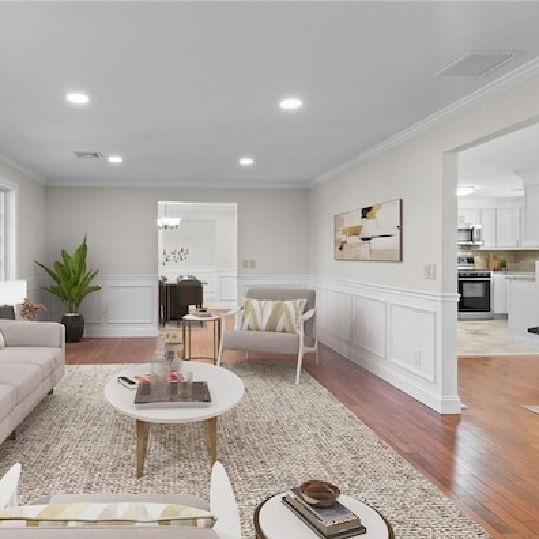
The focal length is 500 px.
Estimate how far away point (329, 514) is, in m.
1.392
